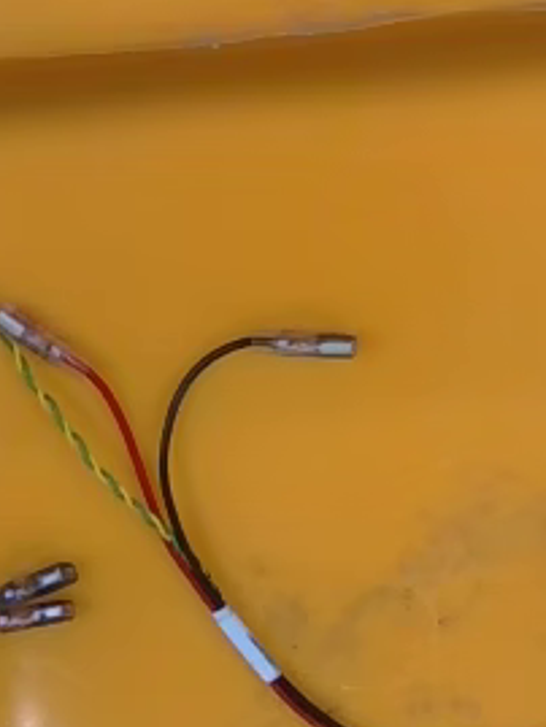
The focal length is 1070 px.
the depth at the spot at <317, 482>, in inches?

9.5 inches

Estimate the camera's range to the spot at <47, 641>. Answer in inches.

10.1 inches

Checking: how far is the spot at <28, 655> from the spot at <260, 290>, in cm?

10.6 centimeters

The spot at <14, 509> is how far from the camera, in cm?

24.5 centimeters

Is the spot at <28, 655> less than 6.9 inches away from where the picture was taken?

nope

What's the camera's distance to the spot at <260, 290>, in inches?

9.0 inches

